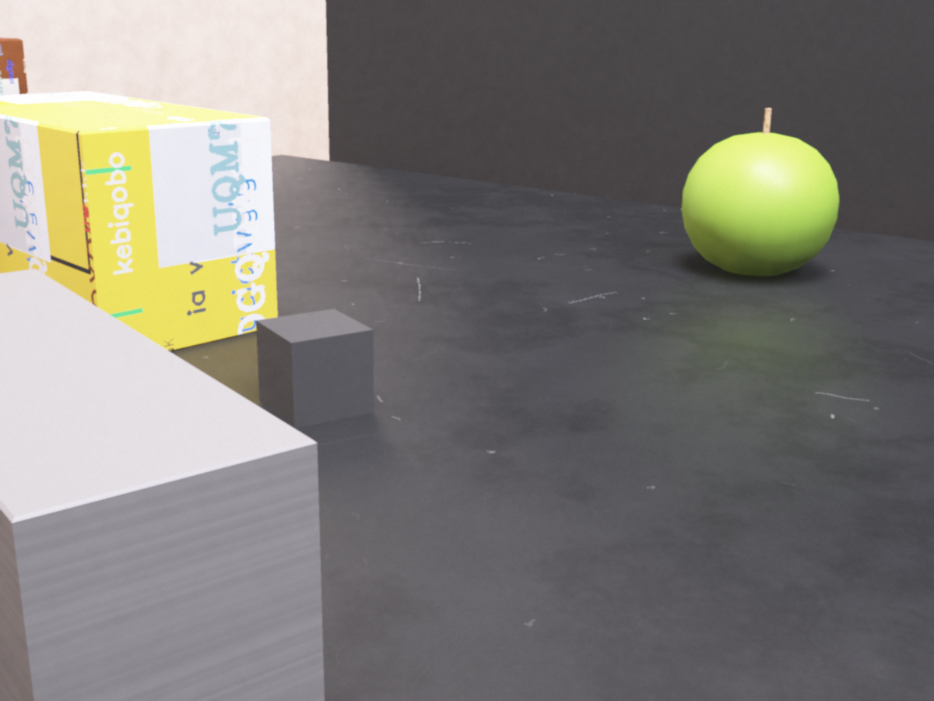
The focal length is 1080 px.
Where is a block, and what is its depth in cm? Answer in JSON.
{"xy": [315, 367], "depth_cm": 28.2}
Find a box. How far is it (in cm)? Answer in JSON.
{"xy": [142, 210], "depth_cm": 32.4}
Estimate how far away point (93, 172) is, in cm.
31.1
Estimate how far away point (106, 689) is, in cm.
12.6
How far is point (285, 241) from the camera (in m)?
0.501
